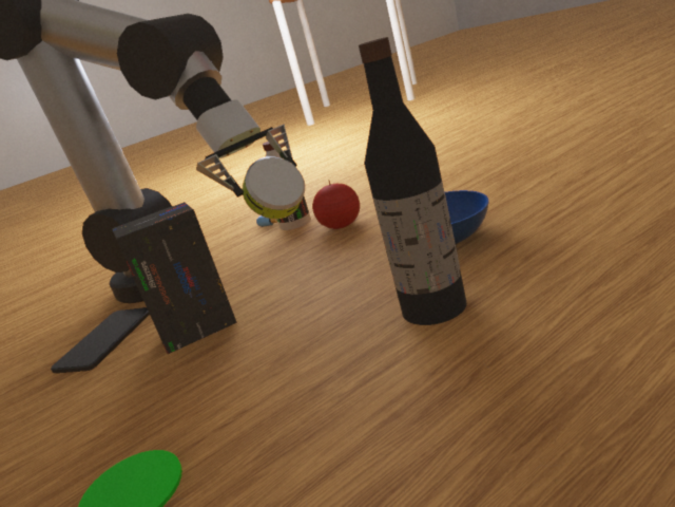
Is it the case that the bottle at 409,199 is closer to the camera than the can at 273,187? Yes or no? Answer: yes
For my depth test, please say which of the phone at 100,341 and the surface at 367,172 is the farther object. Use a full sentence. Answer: Out of the phone at 100,341 and the surface at 367,172, the one further from the camera is the phone at 100,341.
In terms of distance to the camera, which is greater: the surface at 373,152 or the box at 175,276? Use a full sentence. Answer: In terms of distance to the camera, between the surface at 373,152 and the box at 175,276 the larger belongs to the box at 175,276.
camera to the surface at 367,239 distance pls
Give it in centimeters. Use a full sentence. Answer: The distance between the camera and the surface at 367,239 comes out to 92.1 cm.
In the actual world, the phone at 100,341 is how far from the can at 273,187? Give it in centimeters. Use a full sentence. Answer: The segment joining the phone at 100,341 and the can at 273,187 has a length of 32.9 cm.
